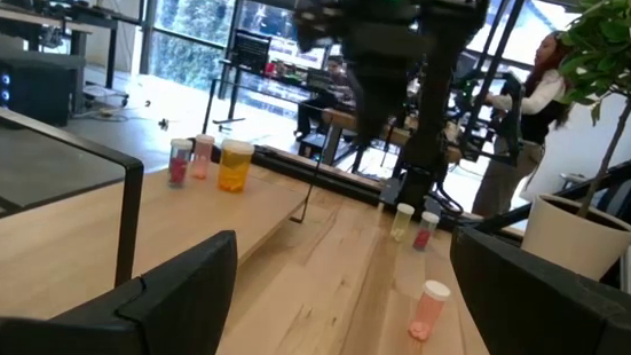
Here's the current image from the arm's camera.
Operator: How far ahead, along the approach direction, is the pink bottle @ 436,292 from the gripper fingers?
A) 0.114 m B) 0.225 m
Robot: B) 0.225 m
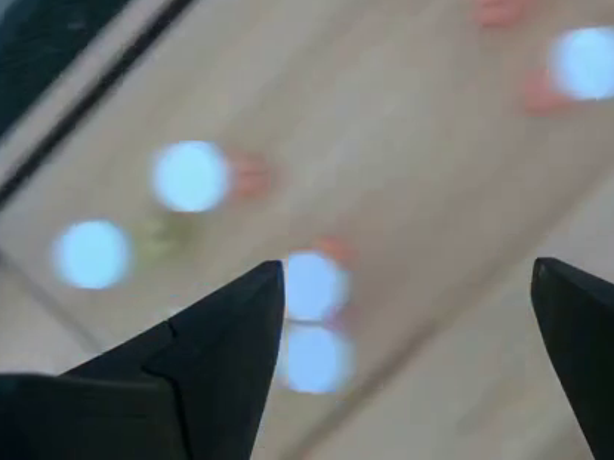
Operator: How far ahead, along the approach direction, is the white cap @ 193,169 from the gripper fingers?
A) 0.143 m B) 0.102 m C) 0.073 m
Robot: C) 0.073 m
